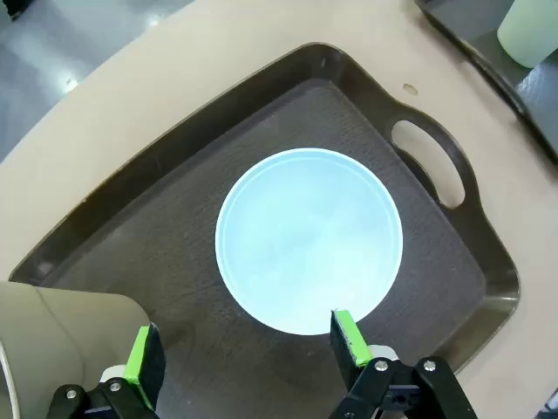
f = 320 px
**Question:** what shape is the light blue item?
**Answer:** round

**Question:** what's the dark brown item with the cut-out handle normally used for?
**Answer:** carrying food and dishes

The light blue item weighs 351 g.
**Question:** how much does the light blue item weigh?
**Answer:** 351 g

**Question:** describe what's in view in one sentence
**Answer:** A light blue dish sits on a dark brown tray on a beige table, with green-tipped gripper fingers and a beige container at the bottom and part of another tray with a pale green cup at top right.

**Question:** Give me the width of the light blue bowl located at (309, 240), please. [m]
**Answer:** 0.113 metres.

